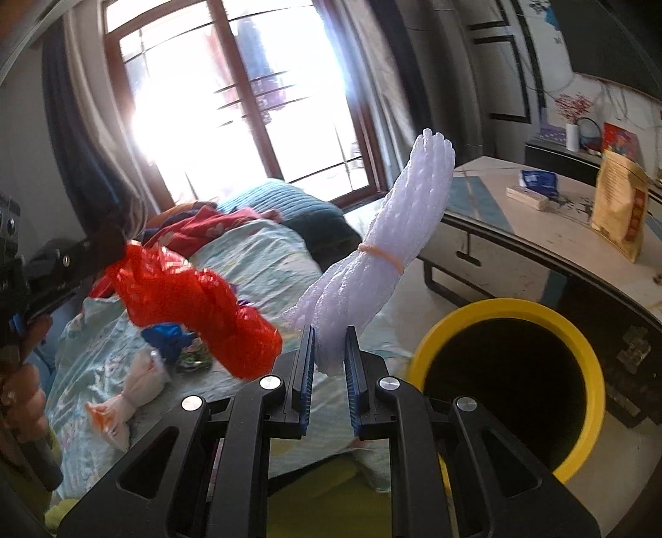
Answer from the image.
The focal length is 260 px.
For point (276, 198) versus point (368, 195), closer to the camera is point (276, 198).
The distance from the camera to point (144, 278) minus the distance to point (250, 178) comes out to -161.2 cm.
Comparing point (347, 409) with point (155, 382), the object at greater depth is point (155, 382).
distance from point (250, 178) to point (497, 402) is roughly 189.3 cm
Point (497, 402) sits 32.3 cm from the camera.
